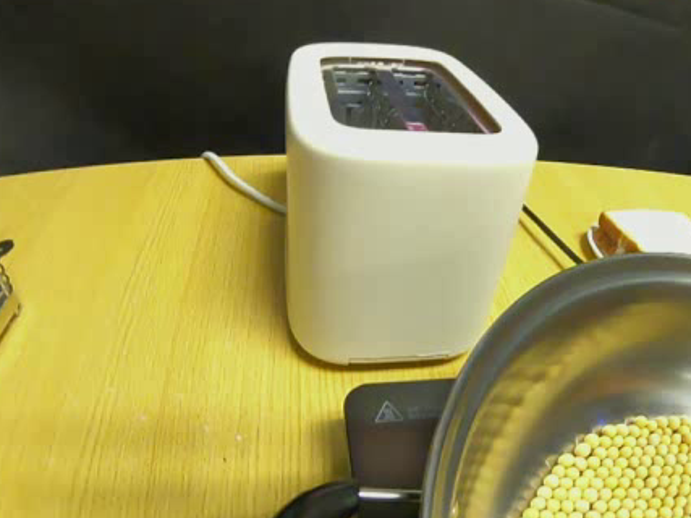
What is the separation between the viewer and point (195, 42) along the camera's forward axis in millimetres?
562

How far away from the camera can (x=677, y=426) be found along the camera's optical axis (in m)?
0.199

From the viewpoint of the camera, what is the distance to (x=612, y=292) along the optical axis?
184mm

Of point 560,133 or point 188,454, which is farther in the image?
point 560,133

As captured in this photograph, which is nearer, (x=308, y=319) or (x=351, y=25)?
(x=308, y=319)

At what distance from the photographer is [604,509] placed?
16.8 centimetres

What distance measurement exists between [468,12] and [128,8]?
409mm

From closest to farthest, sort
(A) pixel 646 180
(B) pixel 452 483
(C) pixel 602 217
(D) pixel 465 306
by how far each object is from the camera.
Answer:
(B) pixel 452 483 → (D) pixel 465 306 → (C) pixel 602 217 → (A) pixel 646 180

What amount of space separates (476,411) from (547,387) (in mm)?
64

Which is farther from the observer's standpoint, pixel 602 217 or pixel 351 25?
pixel 351 25

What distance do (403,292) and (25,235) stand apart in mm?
373

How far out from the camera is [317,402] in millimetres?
305

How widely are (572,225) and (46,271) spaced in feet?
1.525

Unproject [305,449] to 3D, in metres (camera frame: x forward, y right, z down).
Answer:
(0.275, -0.024, 0.119)

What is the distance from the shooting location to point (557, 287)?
175 millimetres

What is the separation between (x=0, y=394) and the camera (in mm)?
287

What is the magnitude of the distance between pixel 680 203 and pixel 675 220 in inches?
6.05

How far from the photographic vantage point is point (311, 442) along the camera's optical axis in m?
0.279

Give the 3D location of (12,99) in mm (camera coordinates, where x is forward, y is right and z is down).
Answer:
(539, -424, -243)

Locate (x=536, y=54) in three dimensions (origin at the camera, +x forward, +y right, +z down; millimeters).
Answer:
(634, 253, -325)

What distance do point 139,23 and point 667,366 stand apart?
63.1 cm

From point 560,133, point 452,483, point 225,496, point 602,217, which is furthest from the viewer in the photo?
point 560,133

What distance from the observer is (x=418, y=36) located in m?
0.602
